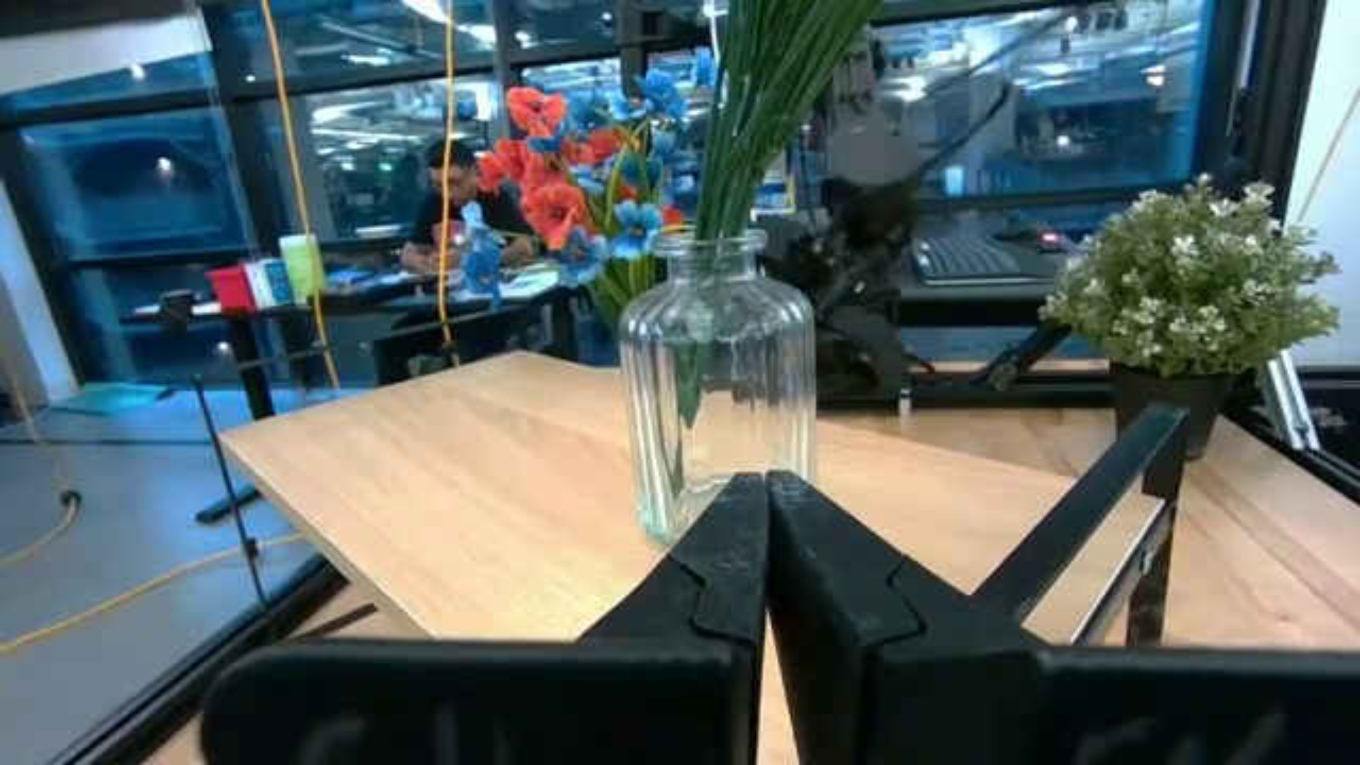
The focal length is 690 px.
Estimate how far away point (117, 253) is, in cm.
362.2
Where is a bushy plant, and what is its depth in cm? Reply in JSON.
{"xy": [1182, 296], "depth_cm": 51.1}
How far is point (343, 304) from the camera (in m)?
2.111
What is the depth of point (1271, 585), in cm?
41.7
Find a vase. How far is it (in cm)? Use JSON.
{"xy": [715, 328], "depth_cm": 20.4}
